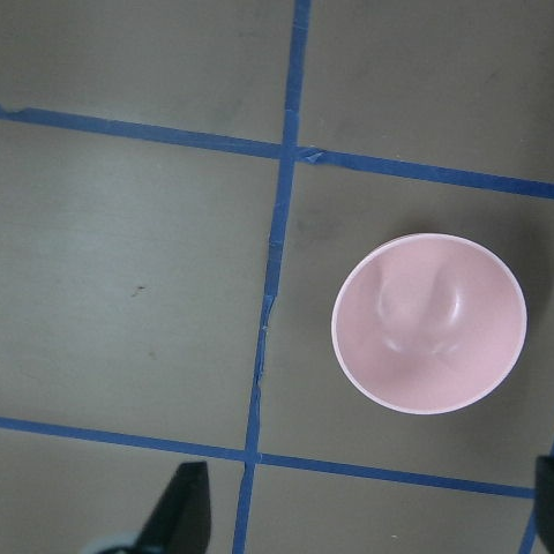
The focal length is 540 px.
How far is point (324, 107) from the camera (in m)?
0.343
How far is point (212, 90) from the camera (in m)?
0.341
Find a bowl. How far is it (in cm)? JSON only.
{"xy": [431, 312], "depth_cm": 38.0}
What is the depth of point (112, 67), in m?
0.338
